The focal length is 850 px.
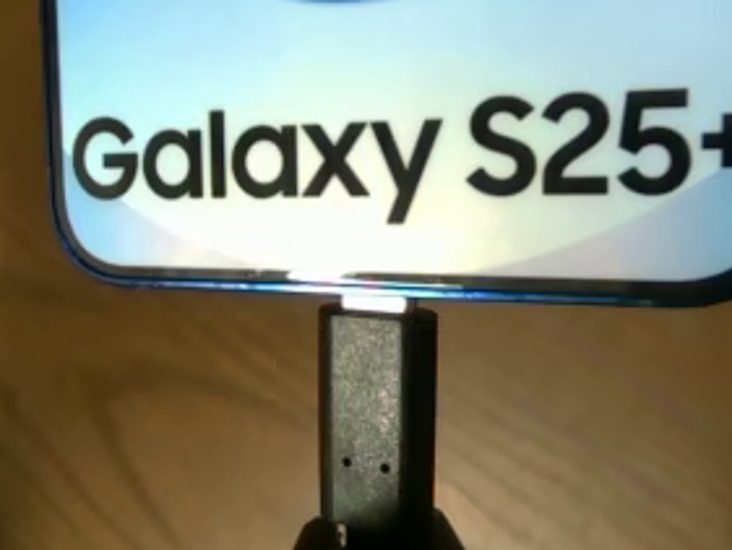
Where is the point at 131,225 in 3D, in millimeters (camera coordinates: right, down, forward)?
(-25, -5, 89)

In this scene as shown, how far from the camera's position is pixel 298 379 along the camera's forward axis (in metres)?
0.317

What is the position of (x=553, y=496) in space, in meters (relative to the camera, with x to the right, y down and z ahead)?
(0.062, 0.073, 0.279)

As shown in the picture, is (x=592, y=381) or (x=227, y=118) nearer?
(x=227, y=118)

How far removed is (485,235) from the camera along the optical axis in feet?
0.257

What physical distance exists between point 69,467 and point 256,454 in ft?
0.295

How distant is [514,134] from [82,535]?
1.058ft

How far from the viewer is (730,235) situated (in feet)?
0.239

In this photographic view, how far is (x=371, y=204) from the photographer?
81 mm

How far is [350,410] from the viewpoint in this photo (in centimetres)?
8.7

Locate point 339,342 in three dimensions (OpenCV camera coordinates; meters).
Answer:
(-0.003, 0.007, 0.086)

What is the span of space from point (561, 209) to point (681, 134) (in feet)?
0.039

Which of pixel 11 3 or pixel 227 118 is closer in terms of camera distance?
pixel 227 118

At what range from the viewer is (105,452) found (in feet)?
1.136

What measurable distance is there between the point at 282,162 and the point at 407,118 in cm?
1.3

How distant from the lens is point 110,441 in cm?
34.6

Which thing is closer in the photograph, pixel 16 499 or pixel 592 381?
pixel 592 381

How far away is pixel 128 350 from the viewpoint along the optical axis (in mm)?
347

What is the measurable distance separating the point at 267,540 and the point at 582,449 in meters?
0.121

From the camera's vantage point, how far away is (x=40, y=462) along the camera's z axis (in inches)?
14.10

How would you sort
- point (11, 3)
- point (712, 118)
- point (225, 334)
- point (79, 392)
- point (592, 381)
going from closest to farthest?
point (712, 118) < point (592, 381) < point (225, 334) < point (79, 392) < point (11, 3)

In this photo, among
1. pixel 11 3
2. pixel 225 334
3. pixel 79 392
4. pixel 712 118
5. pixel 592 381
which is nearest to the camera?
pixel 712 118
